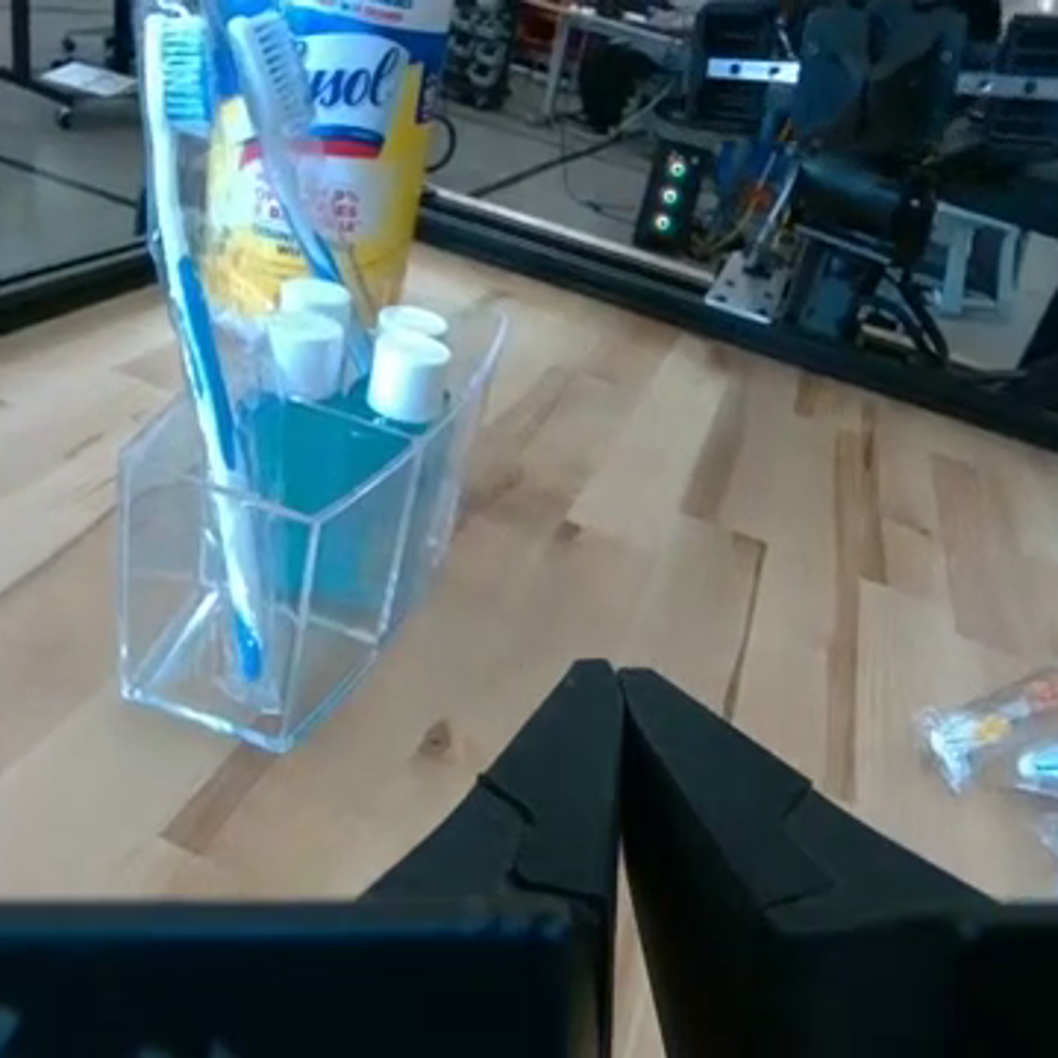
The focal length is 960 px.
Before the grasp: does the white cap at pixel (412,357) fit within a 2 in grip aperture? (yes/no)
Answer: Yes
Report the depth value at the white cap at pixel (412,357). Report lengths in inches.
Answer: Around 11.1 in.
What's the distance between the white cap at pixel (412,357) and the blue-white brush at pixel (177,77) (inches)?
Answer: The distance is about 3.8 in.
